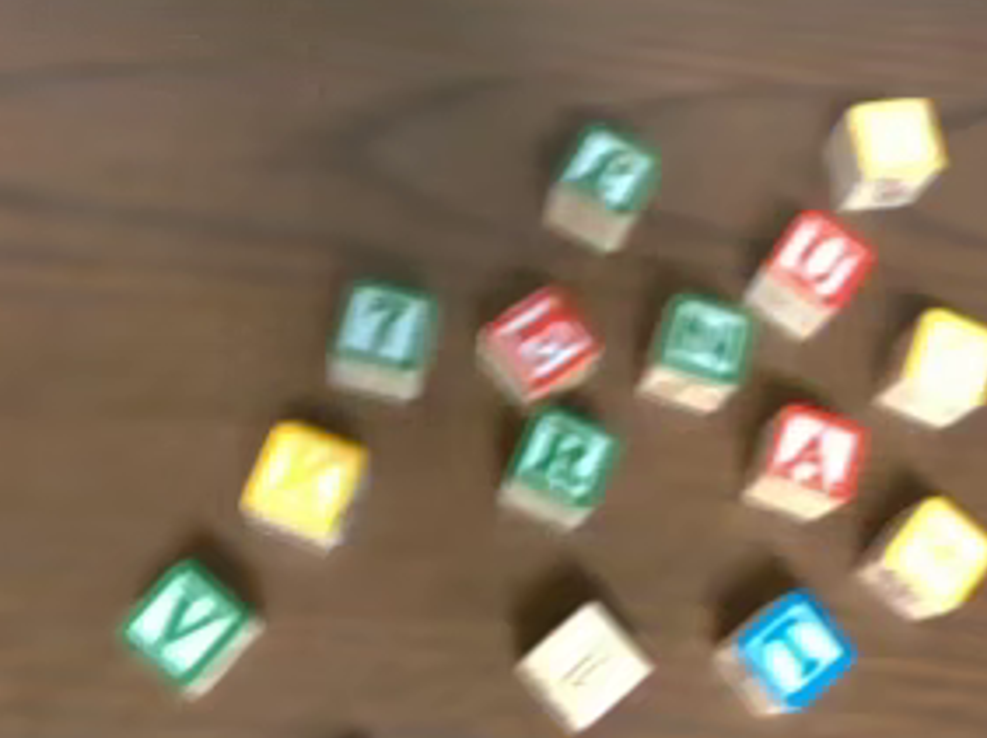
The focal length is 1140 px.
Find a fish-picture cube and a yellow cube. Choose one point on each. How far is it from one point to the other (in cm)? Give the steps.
Fish-picture cube: at (817, 264), depth: about 41.5 cm
Yellow cube: at (306, 484), depth: about 37.4 cm
Gap across the image: about 19.5 cm
Depth gap = 41.5 - 37.4 = 4.1 cm
Total distance = sqrt(gap across the image^2 + depth gap^2) = sqrt(19.5^2 + 4.1^2) = 19.9 cm
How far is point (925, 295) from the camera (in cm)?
45.2
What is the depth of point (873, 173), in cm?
42.8
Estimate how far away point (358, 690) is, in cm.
39.1
